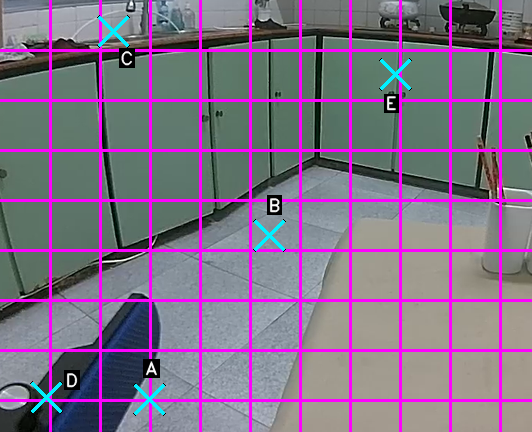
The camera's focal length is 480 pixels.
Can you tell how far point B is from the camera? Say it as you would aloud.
six feet
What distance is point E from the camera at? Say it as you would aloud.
seven feet
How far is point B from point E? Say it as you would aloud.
three feet
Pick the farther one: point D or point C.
point C
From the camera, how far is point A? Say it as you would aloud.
four feet
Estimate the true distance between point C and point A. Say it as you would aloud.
five feet
